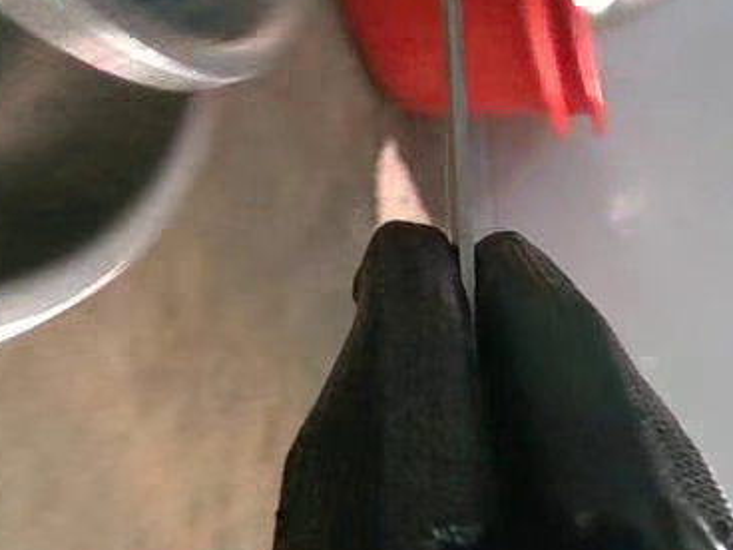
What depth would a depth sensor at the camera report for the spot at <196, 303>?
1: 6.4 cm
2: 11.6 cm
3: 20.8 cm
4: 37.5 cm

3

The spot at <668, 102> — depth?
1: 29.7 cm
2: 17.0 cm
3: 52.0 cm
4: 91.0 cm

3

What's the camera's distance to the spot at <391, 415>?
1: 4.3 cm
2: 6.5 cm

2

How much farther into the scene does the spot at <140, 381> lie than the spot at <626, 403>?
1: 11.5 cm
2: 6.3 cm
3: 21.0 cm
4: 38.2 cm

1

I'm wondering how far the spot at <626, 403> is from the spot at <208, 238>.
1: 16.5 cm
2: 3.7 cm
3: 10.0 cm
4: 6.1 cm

1

